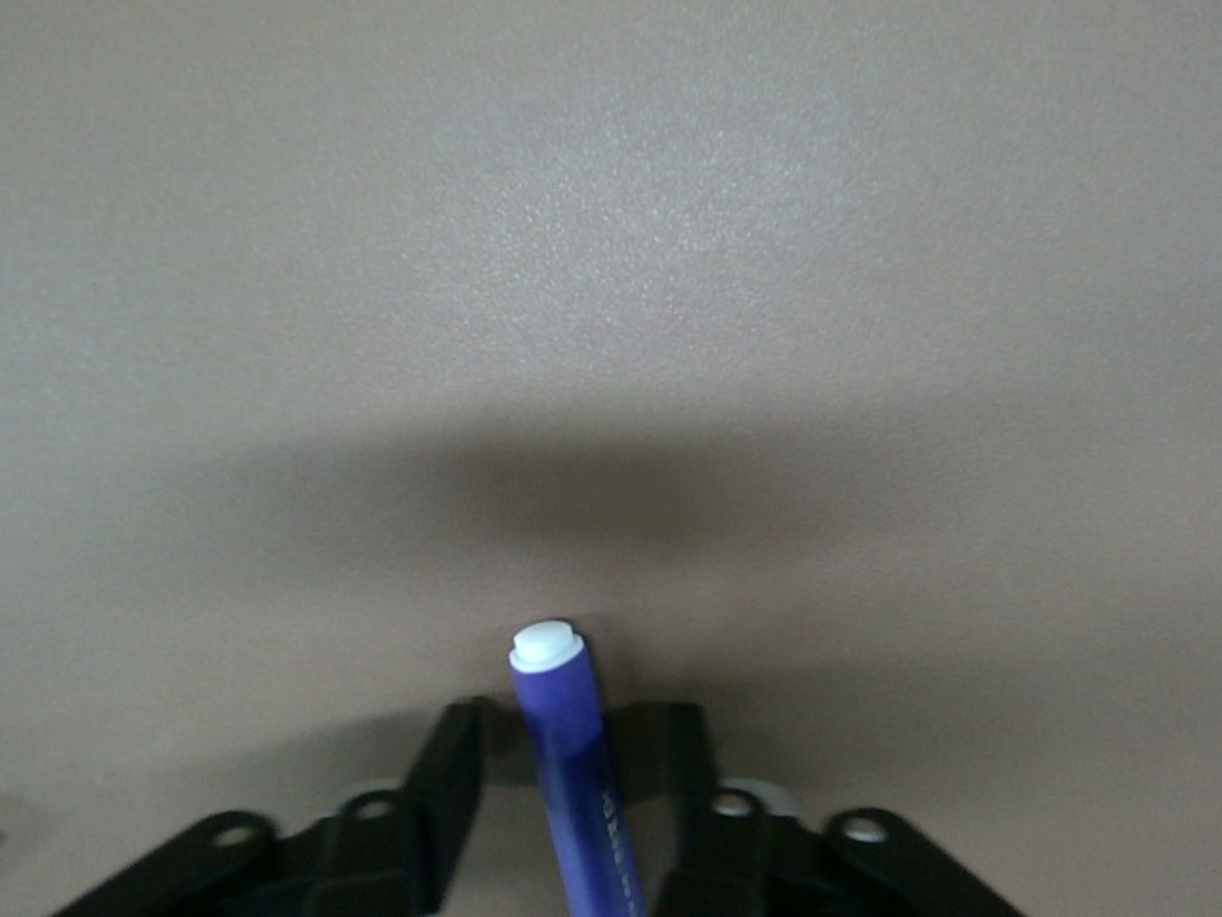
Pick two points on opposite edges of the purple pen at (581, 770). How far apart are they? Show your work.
True span ≈ 1.4 cm
Endpoints: (540, 779), (608, 765)
Span in pixels = sqrt((608 - 540)^2 + (779 - 765)^2) = 69 px
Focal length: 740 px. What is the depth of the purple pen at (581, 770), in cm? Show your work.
Distance from the camera = focal length * true span / span in pixels = 740 * 1.4 / 69 = 15.0 cm
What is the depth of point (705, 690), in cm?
15.4
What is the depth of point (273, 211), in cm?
14.0
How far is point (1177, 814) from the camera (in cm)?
15.7
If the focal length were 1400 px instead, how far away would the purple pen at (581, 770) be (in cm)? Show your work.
Distance from the camera = focal length * true span / span in pixels = 1400 * 1.4 / 69 = 28.4 cm
